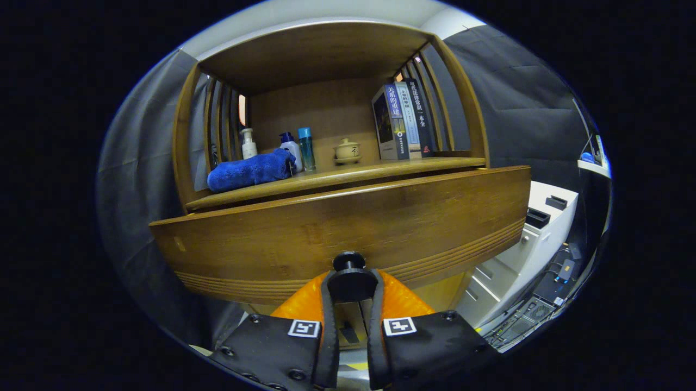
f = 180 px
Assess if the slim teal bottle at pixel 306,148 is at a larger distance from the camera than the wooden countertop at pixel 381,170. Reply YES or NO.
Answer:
YES
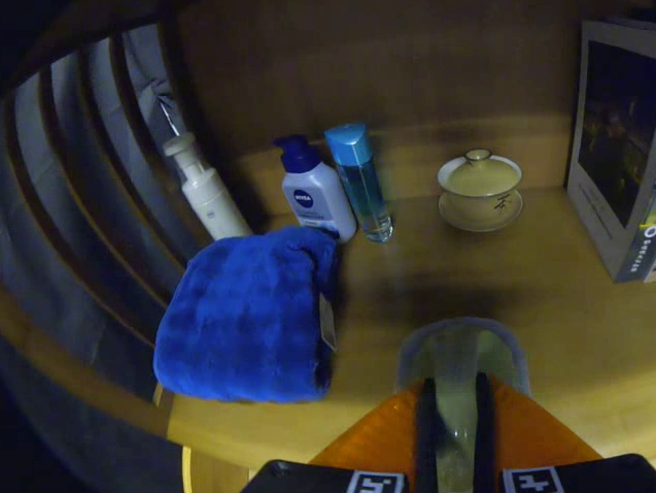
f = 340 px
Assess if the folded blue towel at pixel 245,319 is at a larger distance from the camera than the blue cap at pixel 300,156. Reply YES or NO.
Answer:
NO
